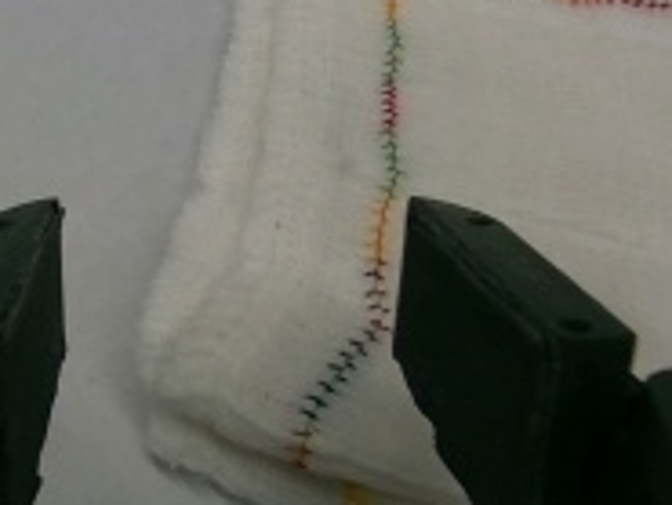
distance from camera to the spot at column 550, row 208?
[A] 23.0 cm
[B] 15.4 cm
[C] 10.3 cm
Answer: B
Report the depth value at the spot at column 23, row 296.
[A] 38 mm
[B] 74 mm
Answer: B
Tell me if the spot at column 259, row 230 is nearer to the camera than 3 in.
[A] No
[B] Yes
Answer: A
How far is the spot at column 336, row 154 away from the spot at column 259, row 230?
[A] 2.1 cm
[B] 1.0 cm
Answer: A
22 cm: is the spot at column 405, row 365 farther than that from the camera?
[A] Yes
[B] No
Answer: B
